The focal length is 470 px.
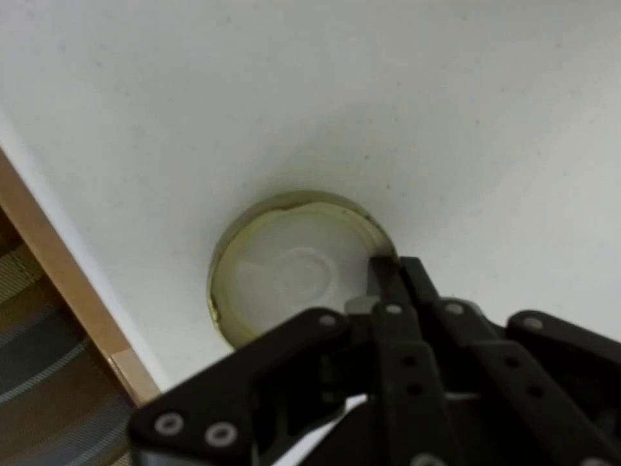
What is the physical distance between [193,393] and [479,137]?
0.464 ft

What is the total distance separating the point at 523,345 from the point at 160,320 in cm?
12.3

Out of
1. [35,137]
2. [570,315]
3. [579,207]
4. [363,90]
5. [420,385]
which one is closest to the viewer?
[420,385]

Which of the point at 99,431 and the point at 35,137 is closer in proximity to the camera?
the point at 35,137

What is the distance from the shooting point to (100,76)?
5.30 inches

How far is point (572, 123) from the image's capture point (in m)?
0.191

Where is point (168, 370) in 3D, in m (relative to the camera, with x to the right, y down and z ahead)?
(-0.056, 0.054, 0.186)

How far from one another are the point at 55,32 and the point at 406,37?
10.4 cm

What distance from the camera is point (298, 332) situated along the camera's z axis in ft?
0.374

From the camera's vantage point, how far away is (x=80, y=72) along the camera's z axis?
133 millimetres

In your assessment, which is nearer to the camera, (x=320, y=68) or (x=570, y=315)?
(x=320, y=68)

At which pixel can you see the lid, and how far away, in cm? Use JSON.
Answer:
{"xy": [295, 272], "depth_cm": 17.1}

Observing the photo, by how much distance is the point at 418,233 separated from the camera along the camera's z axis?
0.192 metres

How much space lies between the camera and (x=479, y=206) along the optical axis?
195 mm

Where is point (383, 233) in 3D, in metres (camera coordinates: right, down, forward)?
(0.026, 0.000, 0.170)

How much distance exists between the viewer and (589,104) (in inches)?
7.47

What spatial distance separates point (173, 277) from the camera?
16.9cm

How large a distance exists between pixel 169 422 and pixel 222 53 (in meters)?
0.104
